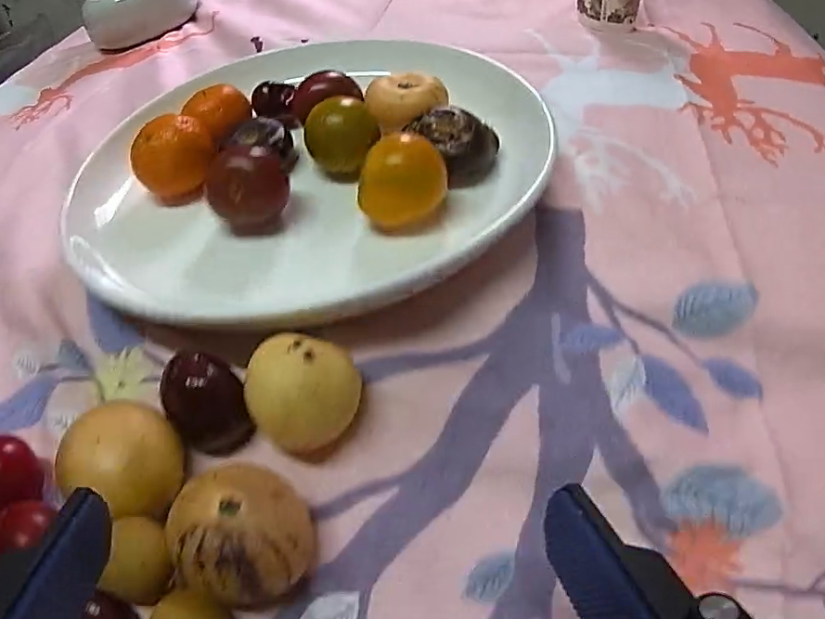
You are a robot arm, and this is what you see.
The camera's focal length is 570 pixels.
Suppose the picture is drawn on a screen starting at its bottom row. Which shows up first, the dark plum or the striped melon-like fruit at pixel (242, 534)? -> the striped melon-like fruit
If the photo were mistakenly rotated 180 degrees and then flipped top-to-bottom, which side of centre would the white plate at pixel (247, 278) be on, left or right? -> right
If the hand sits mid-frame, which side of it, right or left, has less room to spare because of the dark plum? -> left
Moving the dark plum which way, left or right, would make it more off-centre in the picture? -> left
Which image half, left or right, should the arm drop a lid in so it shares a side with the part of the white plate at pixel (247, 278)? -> left
